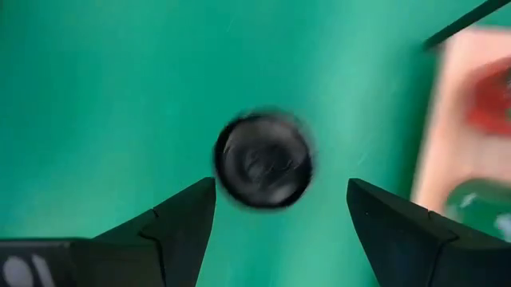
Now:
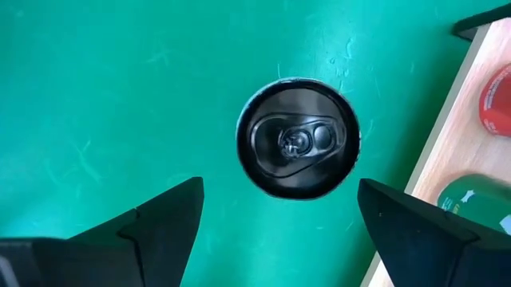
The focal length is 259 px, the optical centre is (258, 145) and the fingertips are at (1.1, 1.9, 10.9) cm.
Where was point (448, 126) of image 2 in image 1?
[438, 135]
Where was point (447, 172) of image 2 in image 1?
[450, 179]
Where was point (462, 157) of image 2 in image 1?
[461, 163]
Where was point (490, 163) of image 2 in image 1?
[492, 165]
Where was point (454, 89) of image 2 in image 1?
[433, 100]
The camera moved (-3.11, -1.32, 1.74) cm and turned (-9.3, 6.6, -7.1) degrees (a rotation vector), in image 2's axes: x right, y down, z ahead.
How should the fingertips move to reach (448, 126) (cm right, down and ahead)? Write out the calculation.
In image 1: (438, 135)
Lens distortion: small
With the camera's turn undone = (438, 135) rotated by (9.3, -6.6, 7.1) degrees = (401, 114)
Parallax in x = 401 − 448 = -47 px
Pixels from centre = 401 − 258 = 143 px
Depth = (focal length × move right − pixels from centre × move ahead) ÷ parallax = (259 × (-3.11) − 143 × 1.74) ÷ (-47) = (-805.49 − 248.82) ÷ (-47) = -1054.31 ÷ (-47) = 22.4 cm
Right of the camera = (x − centre x) × depth ÷ focal length = (448 − 258) × 22.4 ÷ 259 = 16.4 cm
Down from the camera = (y − centre y) × depth ÷ focal length = (126 − 145) × 22.4 ÷ 259 = -1.6 cm
Offset = (right, down, depth) − fingertips = (16.4, -1.6, 22.4) − (1.1, 1.9, 10.9) = (15.3, -3.5, 11.5) cm
Between the fingers? no
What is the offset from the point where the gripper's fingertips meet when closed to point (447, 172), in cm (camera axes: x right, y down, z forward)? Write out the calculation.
In image 1: (450, 179)
Lens distortion: small
With the camera's turn undone = (450, 179) rotated by (9.3, -6.6, 7.1) degrees = (402, 156)
Parallax in x = 402 − 447 = -45 px
Pixels from centre = 402 − 258 = 144 px
Depth = (focal length × move right − pixels from centre × move ahead) ÷ parallax = (259 × (-3.11) − 144 × 1.74) ÷ (-45) = (-805.49 − 250.56) ÷ (-45) = -1056.05 ÷ (-45) = 23.5 cm
Right of the camera ≈ 17.3 cm
Down from the camera ≈ 2.5 cm
Offset = (right, down, depth) − fingertips = (17.3, 2.5, 23.5) − (1.1, 1.9, 10.9) = (16.2, 0.6, 12.6) cm
Between the fingers? no
